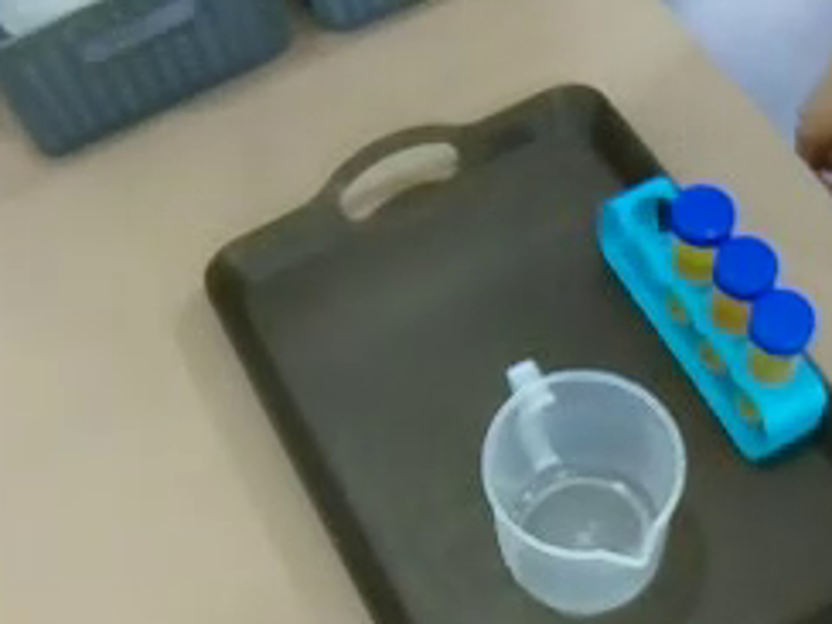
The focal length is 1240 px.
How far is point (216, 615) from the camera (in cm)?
68.7
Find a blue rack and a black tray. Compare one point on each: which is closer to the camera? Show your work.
Blue rack: pixel (762, 414), depth ~ 64.8 cm
Black tray: pixel (376, 325), depth ~ 75.7 cm
Comparison: 64.8 < 75.7
Answer: blue rack
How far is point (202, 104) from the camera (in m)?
0.86
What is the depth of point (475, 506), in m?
0.69
